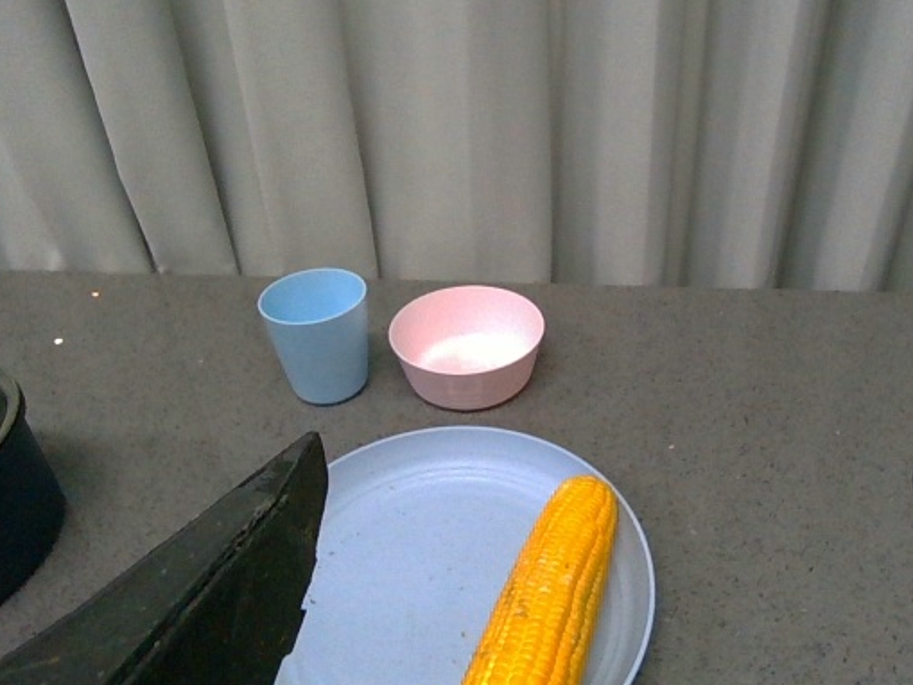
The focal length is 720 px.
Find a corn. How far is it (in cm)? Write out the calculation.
Position in the image: (544, 601)
Endpoints: (506, 586), (596, 624)
Size in pixels = sqrt((596 - 506)^2 + (624 - 586)^2) = 98 px
True size ≈ 4.7 cm
Distance = focal length * true size / size in pixels = 720 * 4.7 / 98 = 34.5 cm
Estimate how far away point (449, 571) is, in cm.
41.3
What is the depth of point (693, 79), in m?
0.638
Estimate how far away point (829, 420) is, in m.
0.530
